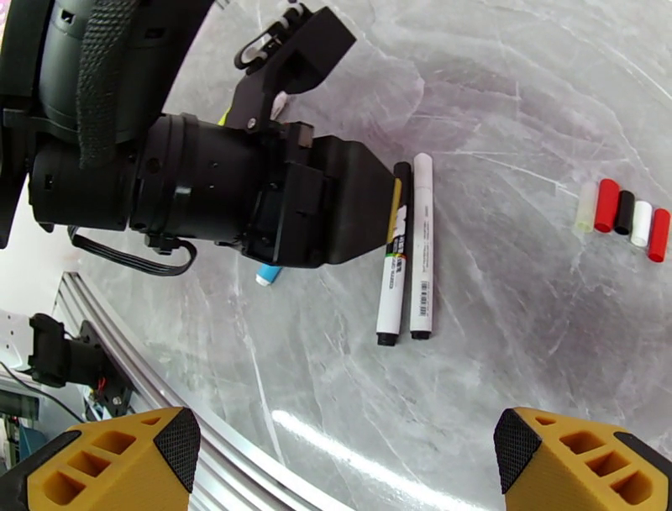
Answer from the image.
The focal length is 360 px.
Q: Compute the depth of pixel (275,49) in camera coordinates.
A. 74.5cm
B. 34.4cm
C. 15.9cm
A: C. 15.9cm
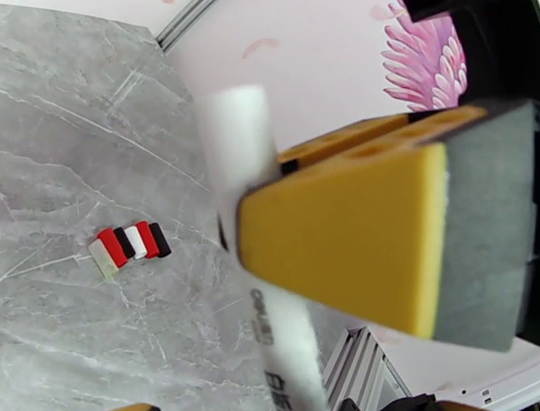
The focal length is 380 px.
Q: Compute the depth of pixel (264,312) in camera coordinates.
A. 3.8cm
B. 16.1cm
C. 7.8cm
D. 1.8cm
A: C. 7.8cm
